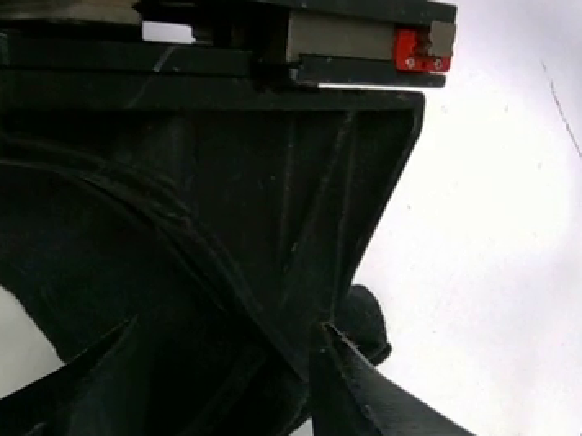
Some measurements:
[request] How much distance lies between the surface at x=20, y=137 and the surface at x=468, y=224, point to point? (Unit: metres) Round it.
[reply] About 0.22 m apart.
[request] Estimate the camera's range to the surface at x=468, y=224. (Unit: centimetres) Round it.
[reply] Its depth is about 27 cm.
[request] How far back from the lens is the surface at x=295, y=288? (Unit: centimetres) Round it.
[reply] The surface at x=295, y=288 sits about 15 cm away.
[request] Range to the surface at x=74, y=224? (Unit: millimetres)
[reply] That's 180 mm.
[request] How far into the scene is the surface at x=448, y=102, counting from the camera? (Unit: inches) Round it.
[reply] That's 12 in.
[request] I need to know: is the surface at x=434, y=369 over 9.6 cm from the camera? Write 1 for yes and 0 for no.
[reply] 1
